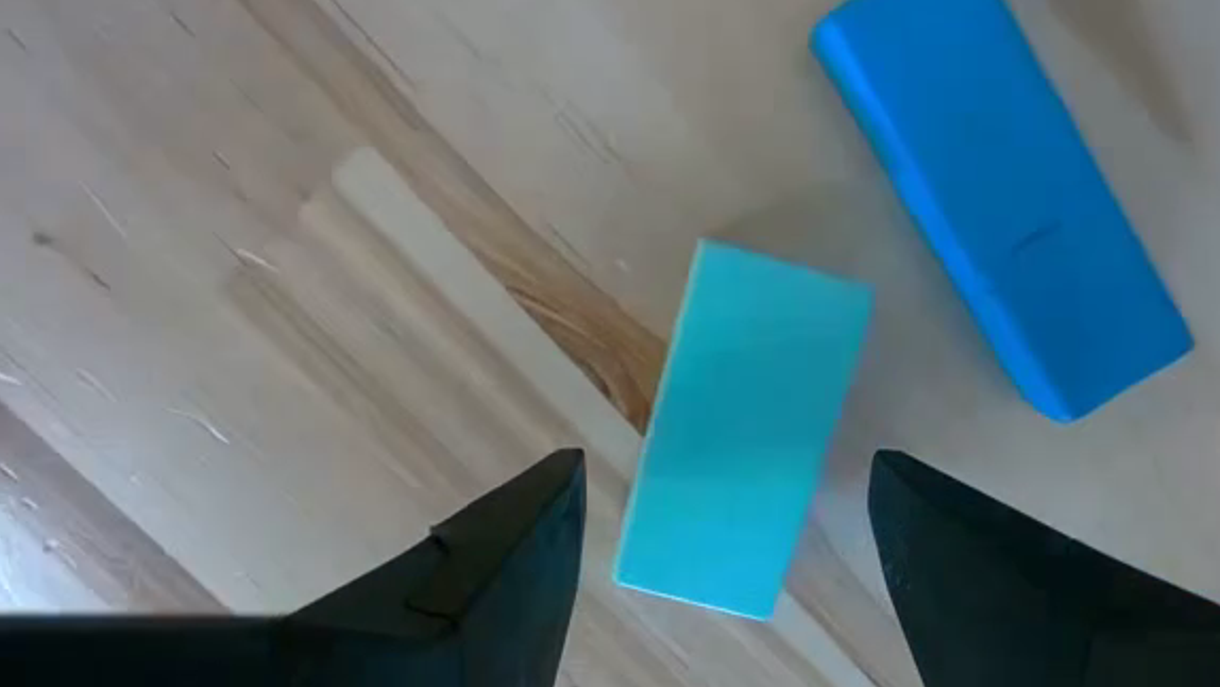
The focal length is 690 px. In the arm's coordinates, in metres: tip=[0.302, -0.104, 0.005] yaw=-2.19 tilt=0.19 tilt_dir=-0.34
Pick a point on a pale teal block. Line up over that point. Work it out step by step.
Pale teal block: at (747, 426)
Going straight down, the gripper lands at: (740, 483)
Gap right in the image ≈ 0.001 m
Gap up in the image ≈ 0.009 m
Image right, in the arm's axes = (cos(yaw), sin(yaw)) = (cos(-2.19), sin(-2.19)) = (-0.580, -0.814)
Image up, in the arm's axes = (-sin(yaw), cos(yaw)) = (0.814, -0.580)
Move = gap right × image right + gap up × image up = 0.001 × (-0.580, -0.814) + 0.009 × (0.814, -0.580) = (0.007, -0.006) m
Goal = tip + move = (0.302, -0.104) + (0.007, -0.006) = (0.309, -0.110) m
Length of the move = √(0.007² + (-0.006)²) = 0.009 m
Lined up to begin with (within 0.02 m)? 0.009 < 0.02, so yes
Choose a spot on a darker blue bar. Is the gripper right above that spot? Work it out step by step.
Darker blue bar: at (997, 192)
Going straight down, the gripper lands at: (740, 483)
Gap right in the image ≈ 0.039 m
Gap up in the image ≈ 0.045 m
Image right, in the arm's axes = (cos(yaw), sin(yaw)) = (cos(-2.19), sin(-2.19)) = (-0.580, -0.814)
Image up, in the arm's axes = (-sin(yaw), cos(yaw)) = (0.814, -0.580)
Move = gap right × image right + gap up × image up = 0.039 × (-0.580, -0.814) + 0.045 × (0.814, -0.580) = (0.014, -0.058) m
Goal = tip + move = (0.302, -0.104) + (0.014, -0.058) = (0.316, -0.162) m
Length of the move = √(0.014² + (-0.058)²) = 0.060 m
Lined up (within 0.02 m)? 0.060 ≥ 0.02, so no
